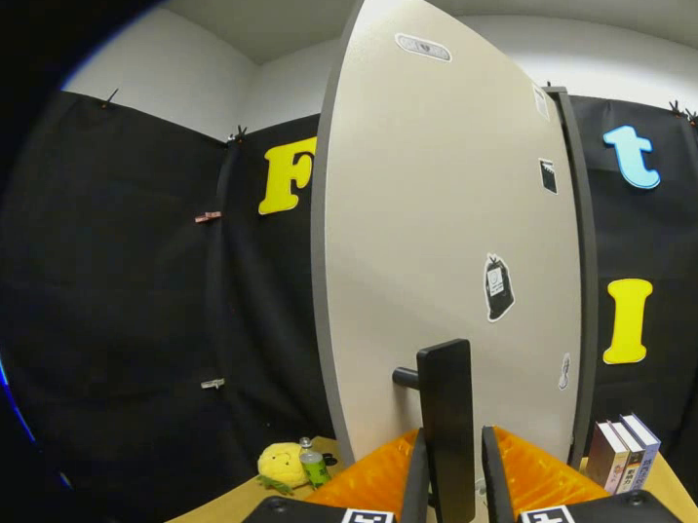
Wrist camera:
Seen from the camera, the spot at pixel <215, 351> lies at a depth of 56.9 cm.
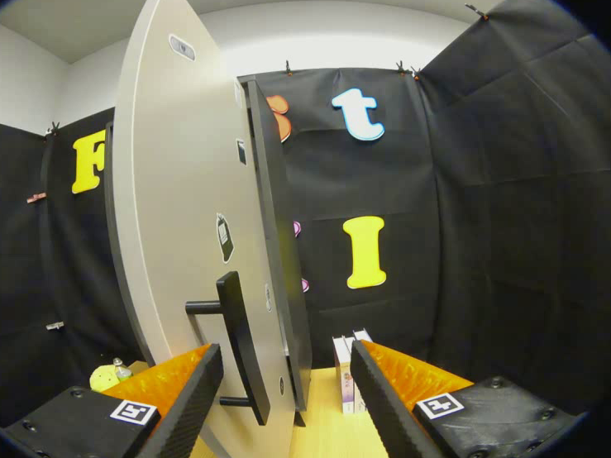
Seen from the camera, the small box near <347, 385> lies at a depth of 56.2 cm.
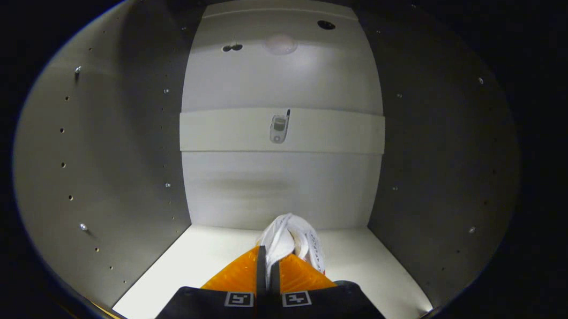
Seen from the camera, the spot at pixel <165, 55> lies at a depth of 17.2 cm.
